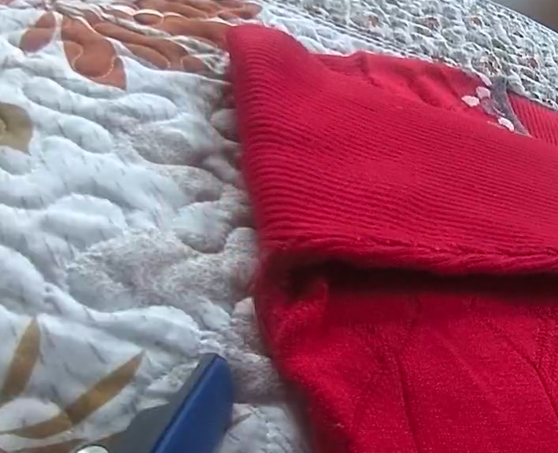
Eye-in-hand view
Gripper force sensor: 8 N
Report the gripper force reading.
The gripper force reading is 8 N.
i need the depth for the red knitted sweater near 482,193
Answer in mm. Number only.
198
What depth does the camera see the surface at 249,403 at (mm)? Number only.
117
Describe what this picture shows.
A folded red knit garment lies on a white quilted cover with orange and brown leaf patterns, with a blue and dark gripper part at the bottom edge.
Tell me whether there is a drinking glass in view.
No, there is no drinking glass in view.
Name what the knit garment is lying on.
A patterned quilted cover
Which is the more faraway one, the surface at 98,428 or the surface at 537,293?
surface at 537,293
